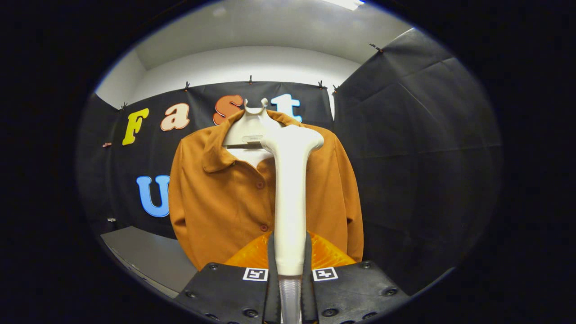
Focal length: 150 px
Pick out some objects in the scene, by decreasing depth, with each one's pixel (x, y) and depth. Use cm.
1. orange letter S: [227, 106]; 82.5 cm
2. white clothes hanger: [255, 123]; 32.4 cm
3. brown jacket: [219, 203]; 26.5 cm

